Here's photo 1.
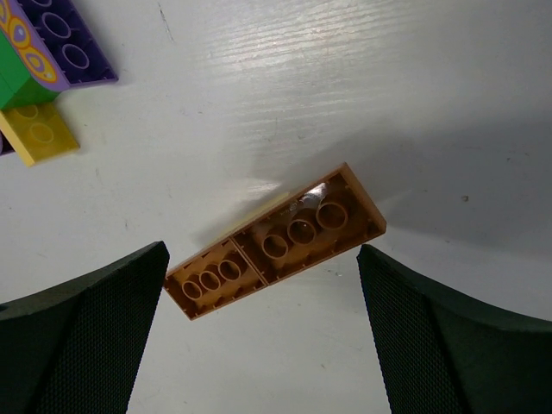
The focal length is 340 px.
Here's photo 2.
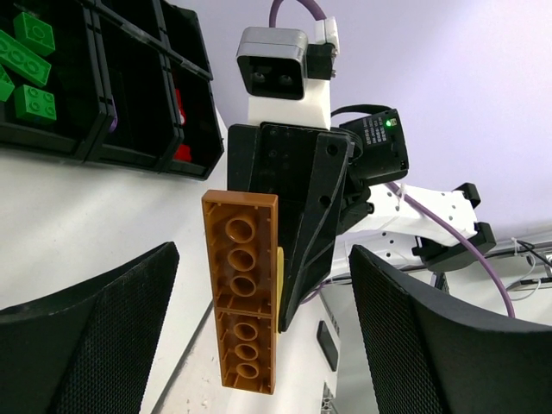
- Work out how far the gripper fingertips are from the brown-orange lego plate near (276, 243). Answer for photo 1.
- It's 0.9 centimetres.
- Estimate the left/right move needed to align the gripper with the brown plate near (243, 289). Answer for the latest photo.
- Best guess: 0.9 centimetres to the left.
